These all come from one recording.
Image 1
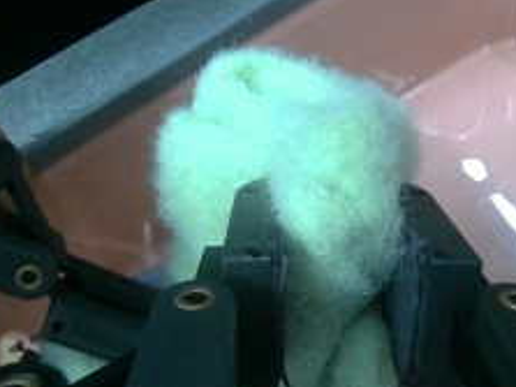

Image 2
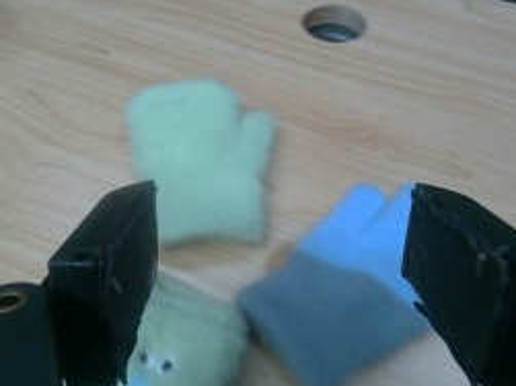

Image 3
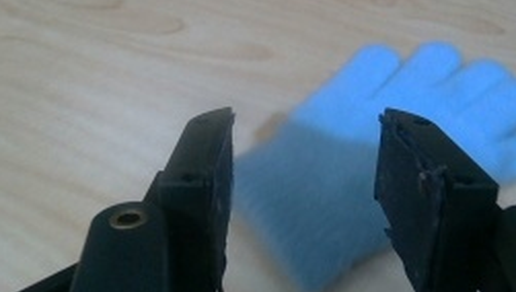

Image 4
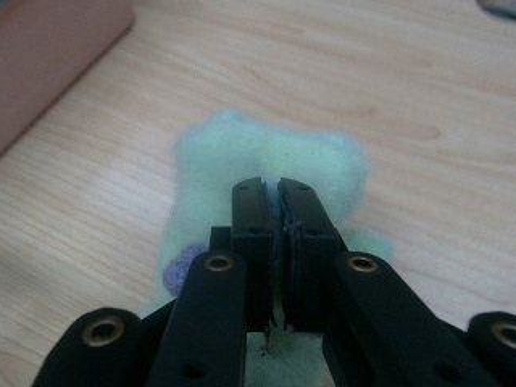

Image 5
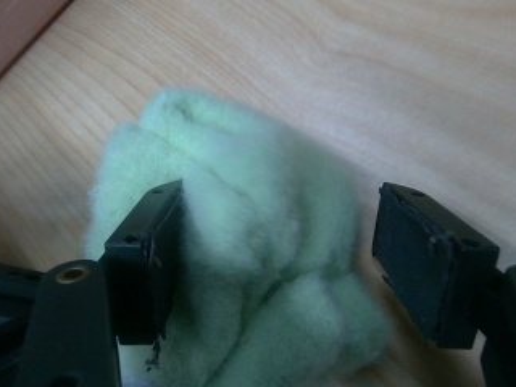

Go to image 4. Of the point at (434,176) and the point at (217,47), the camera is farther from the point at (217,47).
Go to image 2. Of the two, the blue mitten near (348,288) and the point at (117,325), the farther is the blue mitten near (348,288).
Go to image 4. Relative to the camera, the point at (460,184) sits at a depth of 20.9 centimeters.
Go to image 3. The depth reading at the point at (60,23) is 23.8 centimeters.
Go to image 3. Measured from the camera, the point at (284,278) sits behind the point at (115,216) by 8.9 centimeters.
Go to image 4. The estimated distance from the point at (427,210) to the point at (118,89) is 21.5 centimeters.
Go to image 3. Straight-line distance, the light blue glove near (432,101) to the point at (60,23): 19.2 centimeters.
